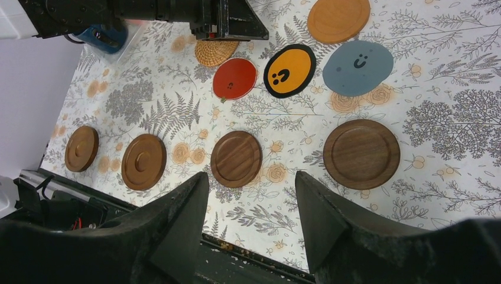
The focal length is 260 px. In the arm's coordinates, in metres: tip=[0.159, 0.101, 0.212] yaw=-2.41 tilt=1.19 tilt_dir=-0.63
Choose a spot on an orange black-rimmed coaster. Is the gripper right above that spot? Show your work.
Orange black-rimmed coaster: at (289, 70)
Spot straight below the gripper: (326, 197)
Offset right in the image ≈ -0.041 m
Offset up in the image ≈ 0.193 m
Image right, in the arm's axes = (cos(yaw), sin(yaw)) = (cos(-2.41), sin(-2.41)) = (-0.744, -0.668)
Image up, in the arm's axes = (-sin(yaw), cos(yaw)) = (0.668, -0.744)
Move = offset right × image right + offset up × image up = -0.041 × (-0.744, -0.668) + 0.193 × (0.668, -0.744) = (0.159, -0.116) m
Goal = tip + move = (0.159, 0.101) + (0.159, -0.116) = (0.318, -0.015) m
Distance to move = √(0.159² + (-0.116)²) = 0.197 m
Lined up (within 0.02 m)? 0.197 ≥ 0.02, so no
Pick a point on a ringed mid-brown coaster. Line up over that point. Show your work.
Ringed mid-brown coaster: at (360, 148)
Spot straight below the gripper: (326, 197)
Offset right in the image ≈ 0.048 m
Offset up in the image ≈ 0.058 m
Image right, in the arm's axes = (cos(yaw), sin(yaw)) = (cos(-2.41), sin(-2.41)) = (-0.744, -0.668)
Image up, in the arm's axes = (-sin(yaw), cos(yaw)) = (0.668, -0.744)
Move = offset right × image right + offset up × image up = 0.048 × (-0.744, -0.668) + 0.058 × (0.668, -0.744) = (0.003, -0.075) m
Goal = tip + move = (0.159, 0.101) + (0.003, -0.075) = (0.162, 0.026) m
Distance to move = √(0.003² + (-0.075)²) = 0.075 m
Lined up before moving (within 0.02 m)? 0.075 ≥ 0.02, so no
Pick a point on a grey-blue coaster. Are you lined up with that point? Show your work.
Grey-blue coaster: at (359, 66)
Spot straight below the gripper: (326, 197)
Offset right in the image ≈ 0.058 m
Offset up in the image ≈ 0.174 m
Image right, in the arm's axes = (cos(yaw), sin(yaw)) = (cos(-2.41), sin(-2.41)) = (-0.744, -0.668)
Image up, in the arm's axes = (-sin(yaw), cos(yaw)) = (0.668, -0.744)
Move = offset right × image right + offset up × image up = 0.058 × (-0.744, -0.668) + 0.174 × (0.668, -0.744) = (0.073, -0.168) m
Goal = tip + move = (0.159, 0.101) + (0.073, -0.168) = (0.232, -0.067) m
Distance to move = √(0.073² + (-0.168)²) = 0.183 m
Lined up (within 0.02 m)? 0.183 ≥ 0.02, so no
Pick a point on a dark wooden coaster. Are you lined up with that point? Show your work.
Dark wooden coaster: at (145, 156)
Spot straight below the gripper: (326, 197)
Offset right in the image ≈ -0.332 m
Offset up in the image ≈ 0.085 m
Image right, in the arm's axes = (cos(yaw), sin(yaw)) = (cos(-2.41), sin(-2.41)) = (-0.744, -0.668)
Image up, in the arm's axes = (-sin(yaw), cos(yaw)) = (0.668, -0.744)
Move = offset right × image right + offset up × image up = -0.332 × (-0.744, -0.668) + 0.085 × (0.668, -0.744) = (0.304, 0.159) m
Goal = tip + move = (0.159, 0.101) + (0.304, 0.159) = (0.463, 0.260) m
Distance to move = √(0.304² + 0.159²) = 0.343 m
Lined up (within 0.02 m)? 0.343 ≥ 0.02, so no
